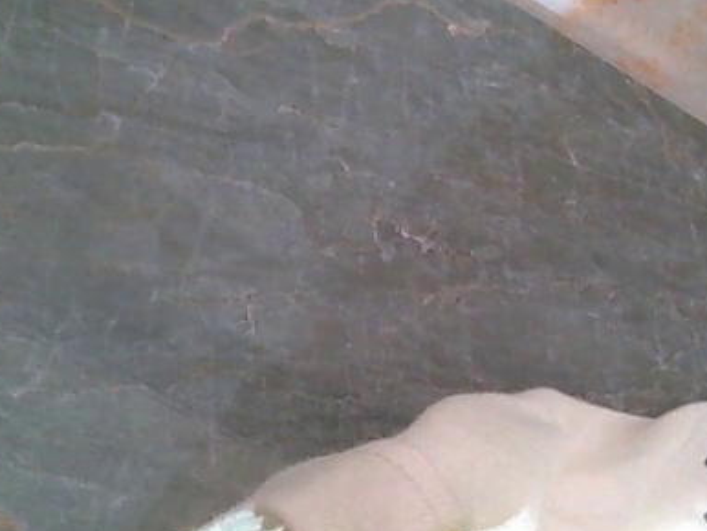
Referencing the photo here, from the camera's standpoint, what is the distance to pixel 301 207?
15.20 inches

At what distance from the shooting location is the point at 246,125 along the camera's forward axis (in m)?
0.395

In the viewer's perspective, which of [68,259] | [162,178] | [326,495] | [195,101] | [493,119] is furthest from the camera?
[493,119]

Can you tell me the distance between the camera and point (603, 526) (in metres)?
0.345

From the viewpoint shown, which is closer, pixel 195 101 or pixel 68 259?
pixel 68 259

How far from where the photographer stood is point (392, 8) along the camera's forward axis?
469mm

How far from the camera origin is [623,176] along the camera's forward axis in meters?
0.483

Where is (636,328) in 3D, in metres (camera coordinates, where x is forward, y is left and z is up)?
(0.434, -0.173, -0.039)

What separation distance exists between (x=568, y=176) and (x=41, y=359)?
329 mm

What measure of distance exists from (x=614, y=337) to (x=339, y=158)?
0.194m

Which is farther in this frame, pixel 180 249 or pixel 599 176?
pixel 599 176

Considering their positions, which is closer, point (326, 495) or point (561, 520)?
point (326, 495)

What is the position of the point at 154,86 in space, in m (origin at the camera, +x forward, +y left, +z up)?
(0.385, 0.104, 0.093)

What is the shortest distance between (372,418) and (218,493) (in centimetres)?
8.3

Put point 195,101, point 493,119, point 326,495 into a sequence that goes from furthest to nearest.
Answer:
point 493,119 → point 195,101 → point 326,495

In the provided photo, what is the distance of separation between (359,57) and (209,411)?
234 mm

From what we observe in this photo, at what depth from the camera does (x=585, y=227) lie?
0.452 meters

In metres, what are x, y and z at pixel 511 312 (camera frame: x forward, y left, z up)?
(0.406, -0.090, -0.027)

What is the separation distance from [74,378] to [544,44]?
14.96 inches

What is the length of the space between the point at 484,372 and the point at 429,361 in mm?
33

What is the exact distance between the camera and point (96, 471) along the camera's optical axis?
29.9 centimetres

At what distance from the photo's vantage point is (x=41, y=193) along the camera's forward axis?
340 mm

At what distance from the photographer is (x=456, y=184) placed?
16.91 inches
